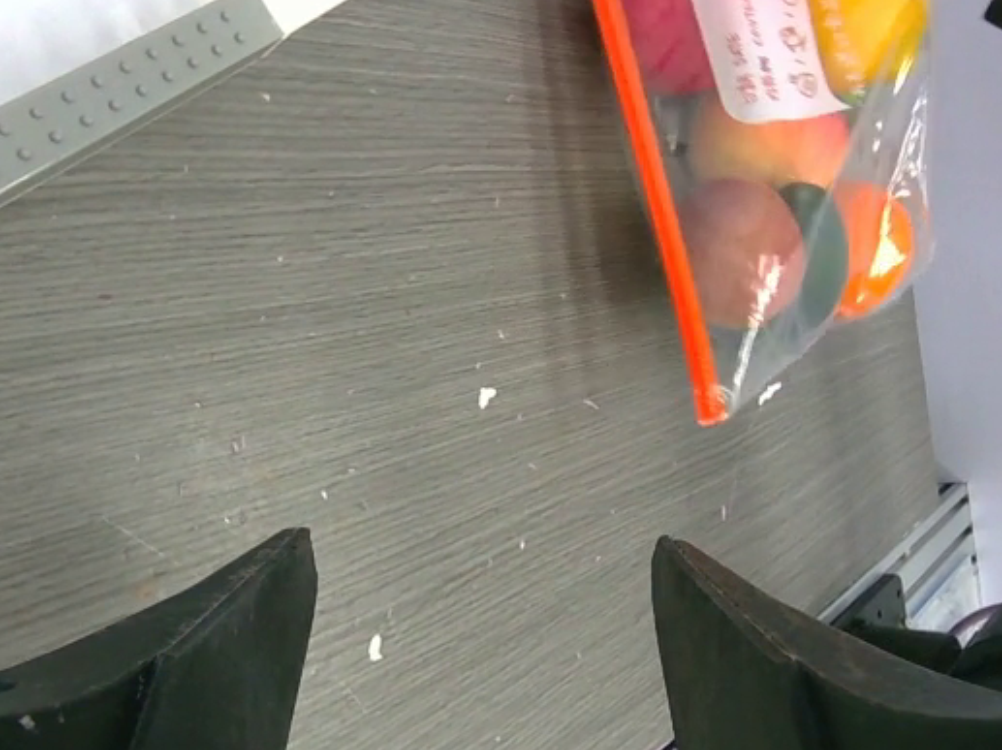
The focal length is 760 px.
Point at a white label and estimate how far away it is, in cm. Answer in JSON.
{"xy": [756, 33], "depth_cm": 31.0}
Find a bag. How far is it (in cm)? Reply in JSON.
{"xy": [774, 109], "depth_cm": 31.9}
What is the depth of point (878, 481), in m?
0.579
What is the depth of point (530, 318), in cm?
32.6
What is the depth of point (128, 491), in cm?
21.3
